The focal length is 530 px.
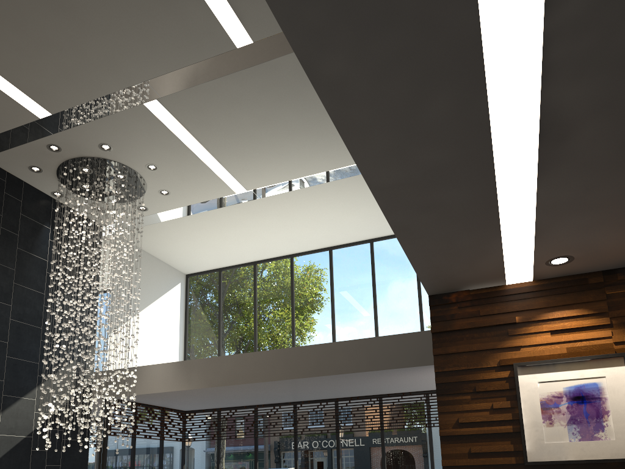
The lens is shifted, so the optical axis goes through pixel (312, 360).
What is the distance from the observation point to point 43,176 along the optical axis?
804 centimetres

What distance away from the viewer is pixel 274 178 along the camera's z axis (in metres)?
8.25

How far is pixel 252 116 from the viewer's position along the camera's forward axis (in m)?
6.85

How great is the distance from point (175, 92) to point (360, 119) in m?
5.09

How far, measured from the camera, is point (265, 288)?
36.8ft

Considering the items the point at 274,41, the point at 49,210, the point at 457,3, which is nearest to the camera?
the point at 457,3

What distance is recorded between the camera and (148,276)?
35.3ft

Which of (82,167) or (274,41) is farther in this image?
(82,167)

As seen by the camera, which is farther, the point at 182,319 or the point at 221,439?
the point at 182,319

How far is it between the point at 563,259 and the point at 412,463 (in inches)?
242

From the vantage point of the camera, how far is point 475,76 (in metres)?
1.98

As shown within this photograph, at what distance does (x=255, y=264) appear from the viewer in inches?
448

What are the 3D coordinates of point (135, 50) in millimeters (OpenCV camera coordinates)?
(-1929, -3383, 5746)

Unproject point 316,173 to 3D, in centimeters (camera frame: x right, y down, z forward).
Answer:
(6, -291, 815)

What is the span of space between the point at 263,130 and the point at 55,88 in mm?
2548

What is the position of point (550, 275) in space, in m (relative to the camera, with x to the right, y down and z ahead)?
(1.82, -0.66, 4.02)

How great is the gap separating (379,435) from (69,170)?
6695 millimetres

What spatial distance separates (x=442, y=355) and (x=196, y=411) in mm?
7865

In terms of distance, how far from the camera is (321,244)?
35.0 ft

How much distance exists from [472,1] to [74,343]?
8.40 meters

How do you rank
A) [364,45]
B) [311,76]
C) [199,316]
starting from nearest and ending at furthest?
[364,45], [311,76], [199,316]

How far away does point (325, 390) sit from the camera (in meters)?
9.12

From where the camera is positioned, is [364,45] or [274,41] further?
[274,41]
